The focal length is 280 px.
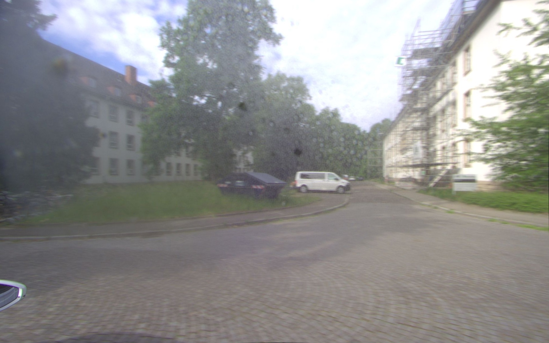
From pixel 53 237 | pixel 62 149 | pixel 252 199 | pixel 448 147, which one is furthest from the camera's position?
pixel 448 147

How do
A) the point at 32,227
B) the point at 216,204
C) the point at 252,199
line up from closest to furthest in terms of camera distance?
the point at 32,227 → the point at 216,204 → the point at 252,199

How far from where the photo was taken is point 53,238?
7.88 metres

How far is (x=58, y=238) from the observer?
25.5ft

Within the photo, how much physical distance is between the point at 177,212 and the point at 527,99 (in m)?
16.6

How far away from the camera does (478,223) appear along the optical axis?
9.65m

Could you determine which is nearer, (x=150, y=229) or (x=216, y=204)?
(x=150, y=229)

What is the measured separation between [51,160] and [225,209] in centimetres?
1676

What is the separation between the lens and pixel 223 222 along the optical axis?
979cm

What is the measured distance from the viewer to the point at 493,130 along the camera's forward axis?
12.8 meters

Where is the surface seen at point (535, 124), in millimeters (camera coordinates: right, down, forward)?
(10527, -2045, 11348)

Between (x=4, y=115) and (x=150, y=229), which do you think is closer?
(x=150, y=229)

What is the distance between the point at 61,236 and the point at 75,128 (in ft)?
56.0

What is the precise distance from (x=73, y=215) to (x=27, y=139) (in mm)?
15958

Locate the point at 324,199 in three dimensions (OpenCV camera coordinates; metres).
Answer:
(3.33, 1.48, 18.80)

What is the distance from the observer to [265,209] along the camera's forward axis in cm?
1247

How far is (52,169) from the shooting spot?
21.6m

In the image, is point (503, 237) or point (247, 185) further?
point (247, 185)

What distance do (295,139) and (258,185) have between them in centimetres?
3086

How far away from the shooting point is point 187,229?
8.89 meters

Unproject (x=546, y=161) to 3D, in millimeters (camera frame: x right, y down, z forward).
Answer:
(12459, -666, 12876)

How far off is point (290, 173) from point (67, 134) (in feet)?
96.7

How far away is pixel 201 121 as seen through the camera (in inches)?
1407
